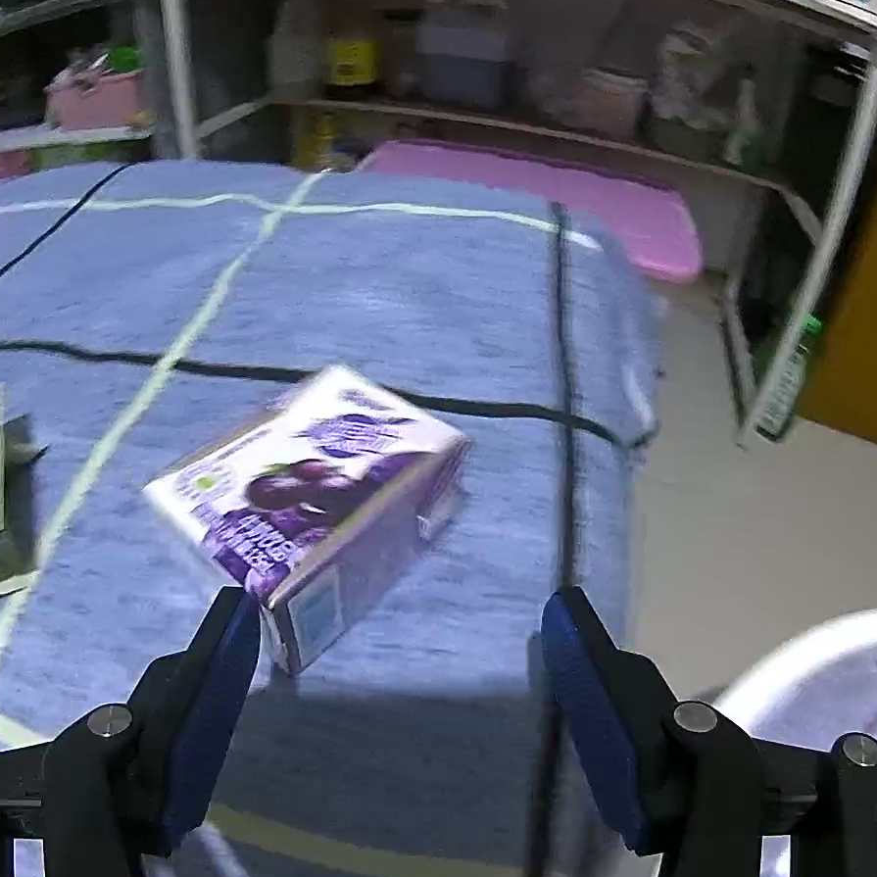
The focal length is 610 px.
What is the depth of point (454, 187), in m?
0.35
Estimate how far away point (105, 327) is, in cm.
25.7
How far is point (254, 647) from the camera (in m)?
0.11
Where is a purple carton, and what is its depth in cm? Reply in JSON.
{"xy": [320, 497], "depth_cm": 14.1}
